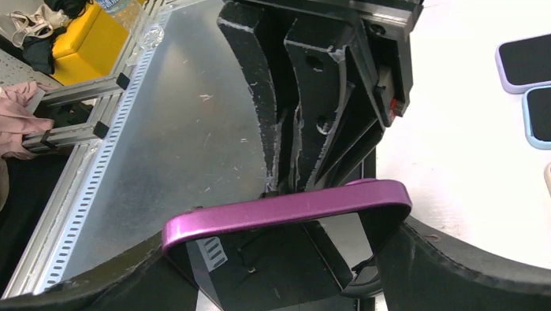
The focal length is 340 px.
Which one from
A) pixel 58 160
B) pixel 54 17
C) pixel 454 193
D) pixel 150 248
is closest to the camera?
pixel 150 248

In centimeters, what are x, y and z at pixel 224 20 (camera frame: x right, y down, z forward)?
(-2.0, -5.4, 13.7)

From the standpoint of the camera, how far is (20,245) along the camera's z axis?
70.5 centimetres

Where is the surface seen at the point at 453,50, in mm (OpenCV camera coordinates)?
(236, -139, 440)

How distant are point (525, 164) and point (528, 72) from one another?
0.113 m

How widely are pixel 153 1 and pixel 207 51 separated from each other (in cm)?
33.3

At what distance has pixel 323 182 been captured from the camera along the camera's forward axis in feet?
0.621

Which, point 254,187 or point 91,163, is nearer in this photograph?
point 254,187

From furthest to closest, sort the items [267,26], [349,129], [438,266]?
[349,129]
[267,26]
[438,266]

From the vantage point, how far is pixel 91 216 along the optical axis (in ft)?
1.881

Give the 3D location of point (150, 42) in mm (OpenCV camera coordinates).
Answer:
(-269, -244, 754)

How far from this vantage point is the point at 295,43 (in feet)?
0.402

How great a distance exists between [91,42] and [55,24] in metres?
0.207

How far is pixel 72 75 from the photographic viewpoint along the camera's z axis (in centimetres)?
209.1

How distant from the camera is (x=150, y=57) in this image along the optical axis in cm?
75.2

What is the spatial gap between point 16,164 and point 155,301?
0.978 meters

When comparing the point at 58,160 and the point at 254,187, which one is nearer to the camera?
the point at 254,187

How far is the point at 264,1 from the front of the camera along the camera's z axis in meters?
0.130

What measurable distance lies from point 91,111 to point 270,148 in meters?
0.690

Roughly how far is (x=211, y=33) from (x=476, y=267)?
715 millimetres

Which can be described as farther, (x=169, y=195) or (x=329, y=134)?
(x=169, y=195)

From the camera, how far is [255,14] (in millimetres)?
133

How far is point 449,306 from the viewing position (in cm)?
3.0
